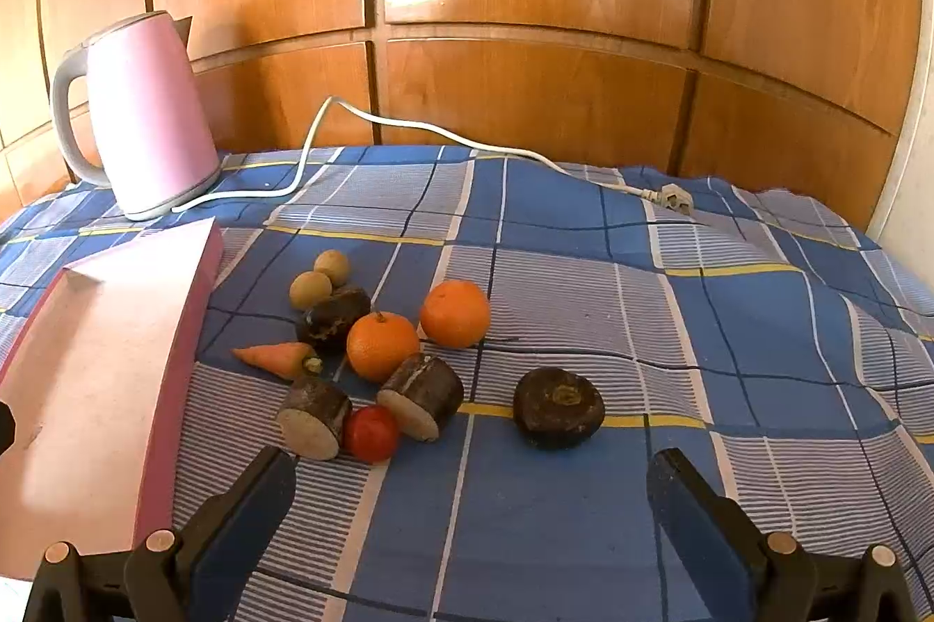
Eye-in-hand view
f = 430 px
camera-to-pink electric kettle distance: 13.4 inches.
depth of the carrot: 8.6 inches.
